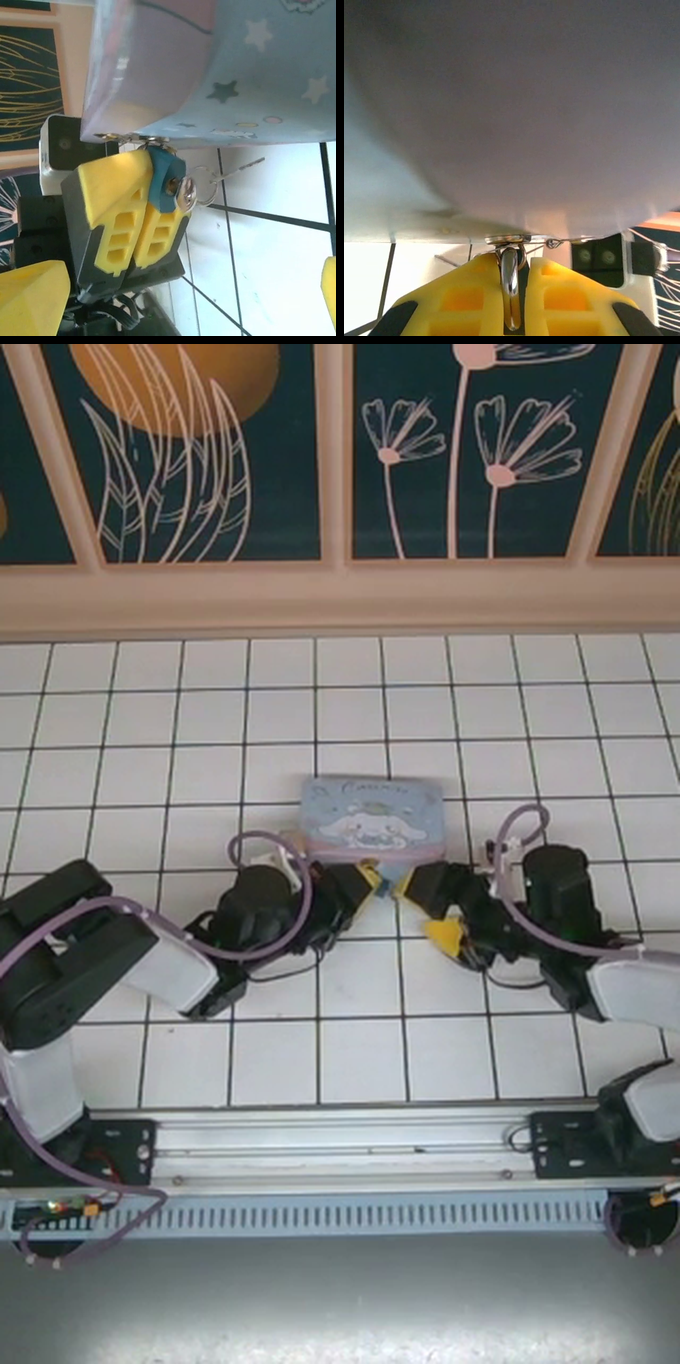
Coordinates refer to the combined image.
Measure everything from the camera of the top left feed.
In this image, the depth of pixel (21, 172) is roughly 709 mm.
As for pixel (291, 176) and the key at (186, 193), the farther away is pixel (291, 176).
When the padlock at (163, 176) and pixel (230, 251) are compared by distance to the camera, the closer is the padlock at (163, 176).
From the viewpoint of this photo, pixel (192, 304) is 322 mm away.
The actual distance between pixel (143, 196) and the key at (186, 193) is close to 27 mm.
The depth of pixel (89, 234) is 123 mm.
Comparing how far pixel (143, 196) and pixel (261, 213) are from the camera, the nearer is pixel (143, 196).
The distance from the padlock at (163, 176) to pixel (261, 213) is 92 mm.
